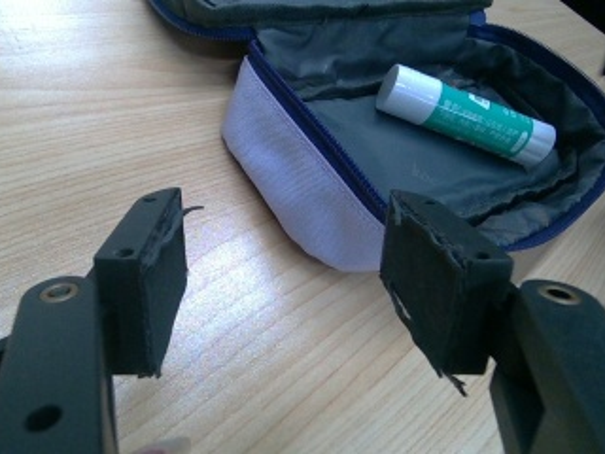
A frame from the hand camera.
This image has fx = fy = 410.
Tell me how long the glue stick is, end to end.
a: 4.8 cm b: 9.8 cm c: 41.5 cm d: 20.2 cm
b
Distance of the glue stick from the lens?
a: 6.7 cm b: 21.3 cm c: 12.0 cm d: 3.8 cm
b
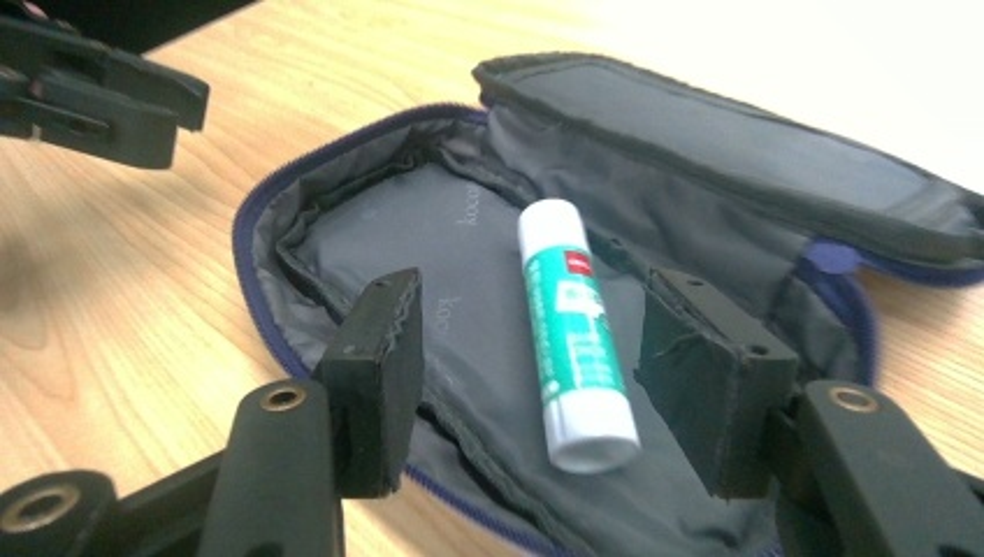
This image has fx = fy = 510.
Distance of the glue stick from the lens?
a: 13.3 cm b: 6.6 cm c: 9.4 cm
a
